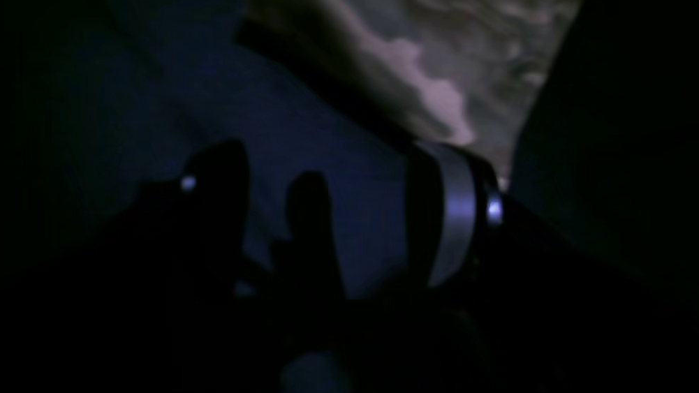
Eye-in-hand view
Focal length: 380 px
**Question:** Please report the distance between the lens and the surface at <88, 125>.
(A) 11.0 centimeters
(B) 34.3 centimeters
(C) 6.2 centimeters
(D) 19.4 centimeters
**Answer:** (D) 19.4 centimeters

**Question:** I'm wondering how far the surface at <88, 125> is from the table at pixel <300, 124>.
(A) 3.0 centimeters
(B) 11.2 centimeters
(C) 1.5 centimeters
(D) 5.7 centimeters
**Answer:** (B) 11.2 centimeters

**Question:** i need the depth for the table at pixel <300, 124>
(A) 20.6 centimeters
(B) 6.8 centimeters
(C) 11.8 centimeters
**Answer:** (A) 20.6 centimeters

**Question:** What's the depth of the surface at <371, 189> in this frame?
(A) 50.9 centimeters
(B) 20.3 centimeters
(C) 32.1 centimeters
(D) 12.8 centimeters
**Answer:** (B) 20.3 centimeters

**Question:** What depth would a depth sensor at the camera report for the surface at <129, 45>?
(A) 12.9 centimeters
(B) 31.9 centimeters
(C) 20.3 centimeters
**Answer:** (C) 20.3 centimeters

**Question:** What's the camera depth reading for the surface at <557, 33>?
(A) 13.0 centimeters
(B) 22.0 centimeters
**Answer:** (B) 22.0 centimeters

**Question:** Measure the straight-line distance from the surface at <129, 45> to the surface at <538, 77>.
(A) 15.7 centimeters
(B) 7.6 centimeters
(C) 10.9 centimeters
(D) 22.7 centimeters
**Answer:** (D) 22.7 centimeters

